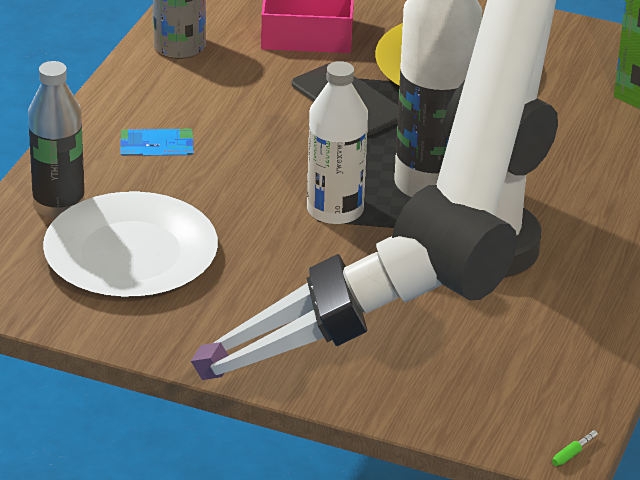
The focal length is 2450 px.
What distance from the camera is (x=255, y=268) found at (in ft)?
8.971

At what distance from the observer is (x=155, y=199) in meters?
2.810

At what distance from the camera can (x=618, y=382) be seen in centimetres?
259.3

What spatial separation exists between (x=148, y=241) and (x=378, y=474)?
2.562 ft

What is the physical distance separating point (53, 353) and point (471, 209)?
507mm

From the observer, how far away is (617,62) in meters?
3.094

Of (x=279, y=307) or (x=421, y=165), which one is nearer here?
(x=279, y=307)

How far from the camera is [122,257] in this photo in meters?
2.737

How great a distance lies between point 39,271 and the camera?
2.720 metres

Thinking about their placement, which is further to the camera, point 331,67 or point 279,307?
point 331,67

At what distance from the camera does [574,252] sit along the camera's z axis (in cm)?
277.4

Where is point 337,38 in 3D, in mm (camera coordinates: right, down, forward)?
(22, -253, 3083)

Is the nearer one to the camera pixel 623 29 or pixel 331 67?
pixel 331 67

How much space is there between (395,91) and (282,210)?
28.7 centimetres

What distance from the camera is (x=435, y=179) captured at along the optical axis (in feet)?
9.266

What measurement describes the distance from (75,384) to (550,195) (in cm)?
96.9

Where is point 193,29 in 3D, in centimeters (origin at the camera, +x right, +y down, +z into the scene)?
(-15.7, -26.2, 305.0)
